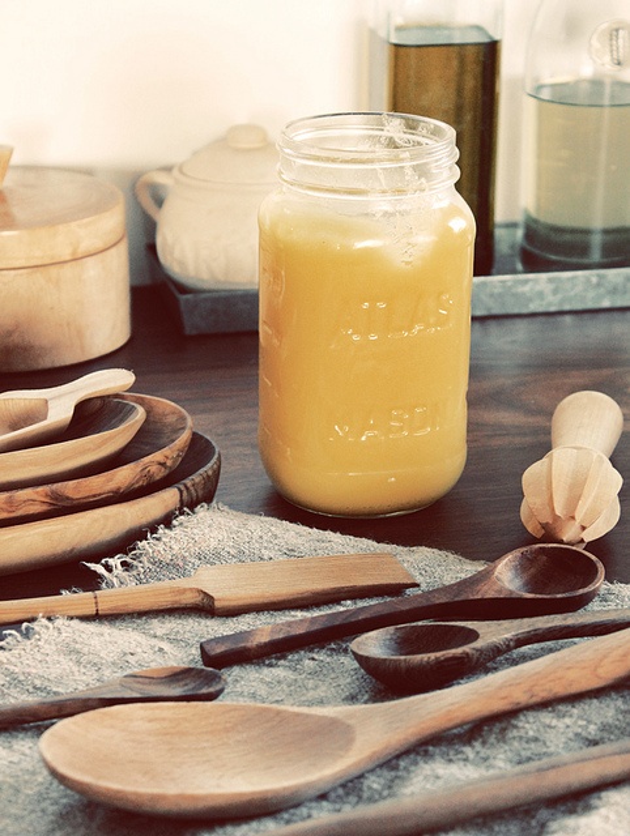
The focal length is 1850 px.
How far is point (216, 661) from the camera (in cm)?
68.7
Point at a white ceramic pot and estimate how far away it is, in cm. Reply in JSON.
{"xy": [212, 209], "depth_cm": 102.5}
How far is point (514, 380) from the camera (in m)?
0.977
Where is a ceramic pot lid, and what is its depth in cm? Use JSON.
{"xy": [235, 158], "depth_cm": 103.7}
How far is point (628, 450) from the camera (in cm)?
87.7
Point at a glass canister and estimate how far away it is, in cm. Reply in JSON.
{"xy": [365, 316], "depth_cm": 76.9}
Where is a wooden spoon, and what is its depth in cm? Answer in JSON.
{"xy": [460, 598], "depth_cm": 70.8}
